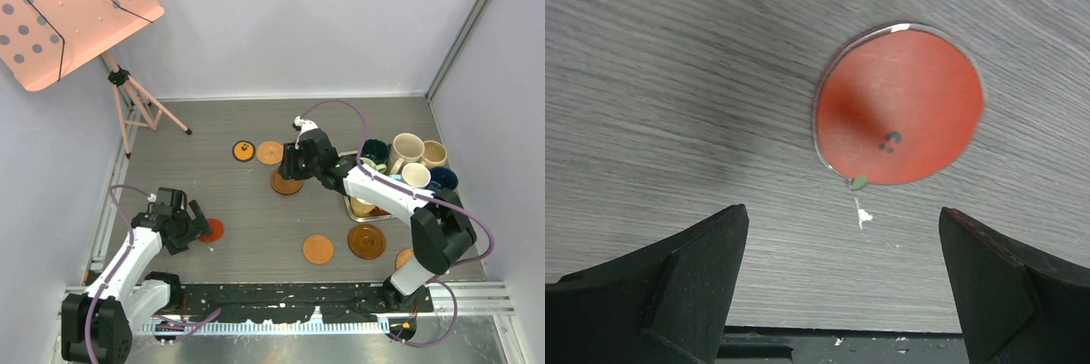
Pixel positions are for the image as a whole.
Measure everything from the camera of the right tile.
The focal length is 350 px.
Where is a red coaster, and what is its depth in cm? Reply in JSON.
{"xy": [898, 106], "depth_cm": 16.5}
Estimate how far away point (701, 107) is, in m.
0.14
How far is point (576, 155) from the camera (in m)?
0.14
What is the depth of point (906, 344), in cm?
28.8
